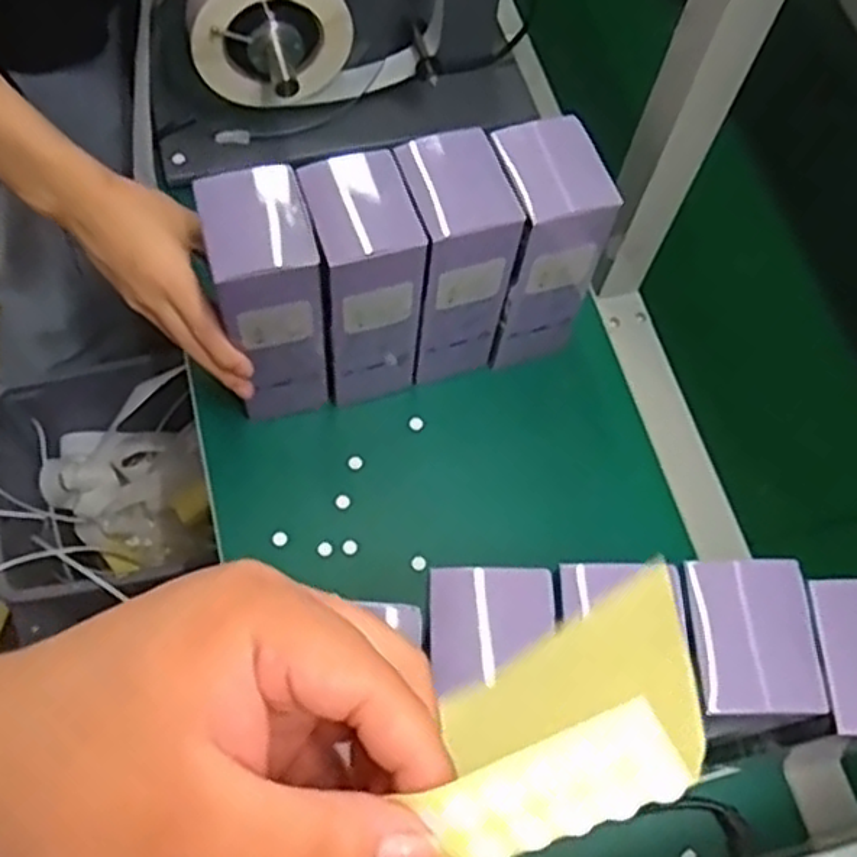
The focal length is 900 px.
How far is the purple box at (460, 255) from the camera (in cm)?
67.3
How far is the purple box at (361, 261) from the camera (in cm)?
65.9
